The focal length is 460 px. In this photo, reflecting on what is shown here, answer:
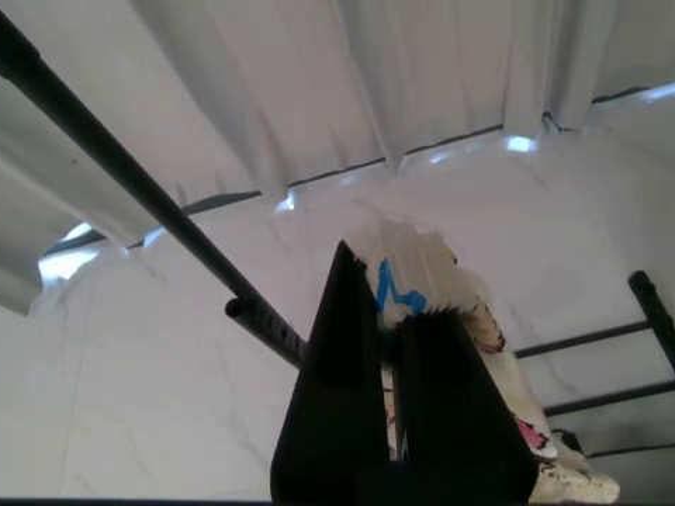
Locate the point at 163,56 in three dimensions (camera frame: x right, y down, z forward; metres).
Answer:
(-0.400, -0.452, 1.050)

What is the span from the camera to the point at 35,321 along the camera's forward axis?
155.5cm

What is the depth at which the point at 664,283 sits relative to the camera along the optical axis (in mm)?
1113

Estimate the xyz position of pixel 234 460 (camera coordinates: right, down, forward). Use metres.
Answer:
(-0.265, 0.534, 1.168)

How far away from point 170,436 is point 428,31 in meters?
1.260

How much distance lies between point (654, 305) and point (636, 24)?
72.7cm

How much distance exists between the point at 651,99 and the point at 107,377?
72.81 inches

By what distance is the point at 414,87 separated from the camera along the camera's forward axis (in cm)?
128.6

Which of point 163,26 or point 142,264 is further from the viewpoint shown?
point 142,264

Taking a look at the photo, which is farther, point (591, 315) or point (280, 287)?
point (280, 287)

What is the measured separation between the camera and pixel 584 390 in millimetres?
1045

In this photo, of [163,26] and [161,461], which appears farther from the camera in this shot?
[161,461]

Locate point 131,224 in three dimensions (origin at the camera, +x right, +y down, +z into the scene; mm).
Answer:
(-694, -97, 1539)

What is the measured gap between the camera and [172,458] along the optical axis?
1210mm

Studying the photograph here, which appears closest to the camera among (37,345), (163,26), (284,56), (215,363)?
(163,26)

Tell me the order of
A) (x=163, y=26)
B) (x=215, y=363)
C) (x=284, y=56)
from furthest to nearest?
(x=215, y=363) > (x=284, y=56) > (x=163, y=26)

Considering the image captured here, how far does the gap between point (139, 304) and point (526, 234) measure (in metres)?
1.207

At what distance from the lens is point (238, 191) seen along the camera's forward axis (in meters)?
1.559

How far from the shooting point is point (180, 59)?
1.064 metres

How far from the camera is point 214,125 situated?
1.212 m

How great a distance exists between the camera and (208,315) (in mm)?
1400

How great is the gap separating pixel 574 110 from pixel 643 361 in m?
0.725

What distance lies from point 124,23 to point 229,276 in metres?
0.780
